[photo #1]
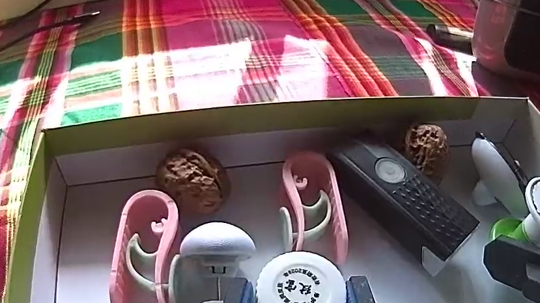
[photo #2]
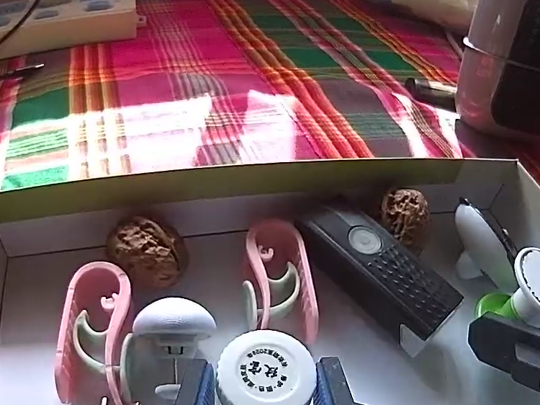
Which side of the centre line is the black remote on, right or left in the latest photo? right
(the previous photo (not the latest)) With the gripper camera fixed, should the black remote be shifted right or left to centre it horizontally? left
